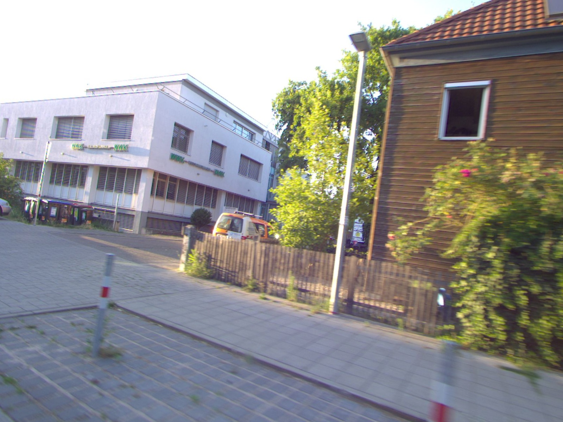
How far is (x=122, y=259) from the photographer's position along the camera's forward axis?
375 inches

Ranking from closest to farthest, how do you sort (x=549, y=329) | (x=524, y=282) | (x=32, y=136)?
(x=549, y=329)
(x=524, y=282)
(x=32, y=136)

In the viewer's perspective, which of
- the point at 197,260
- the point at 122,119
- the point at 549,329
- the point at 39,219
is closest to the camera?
the point at 549,329

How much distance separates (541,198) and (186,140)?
23.5 m

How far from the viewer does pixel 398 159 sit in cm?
857

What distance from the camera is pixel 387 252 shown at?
334 inches

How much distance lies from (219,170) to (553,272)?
24969mm

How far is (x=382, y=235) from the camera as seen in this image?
8.58 meters

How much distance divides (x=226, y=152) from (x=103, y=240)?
1687cm

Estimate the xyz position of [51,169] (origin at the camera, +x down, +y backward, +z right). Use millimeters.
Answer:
(-3209, -27740, -18501)

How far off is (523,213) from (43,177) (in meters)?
31.8

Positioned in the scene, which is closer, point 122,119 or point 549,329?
point 549,329

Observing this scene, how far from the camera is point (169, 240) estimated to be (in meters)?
17.8

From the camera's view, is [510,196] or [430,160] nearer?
[510,196]

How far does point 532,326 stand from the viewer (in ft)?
15.4

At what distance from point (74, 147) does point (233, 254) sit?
22935 millimetres

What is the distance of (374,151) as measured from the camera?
10486mm

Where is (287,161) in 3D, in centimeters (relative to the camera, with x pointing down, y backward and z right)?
(-295, -2171, 37)

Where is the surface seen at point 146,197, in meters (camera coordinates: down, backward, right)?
(-0.84, -22.20, -8.71)

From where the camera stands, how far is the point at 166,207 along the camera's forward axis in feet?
80.5

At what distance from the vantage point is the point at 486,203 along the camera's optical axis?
19.5ft

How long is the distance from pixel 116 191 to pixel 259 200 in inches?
545
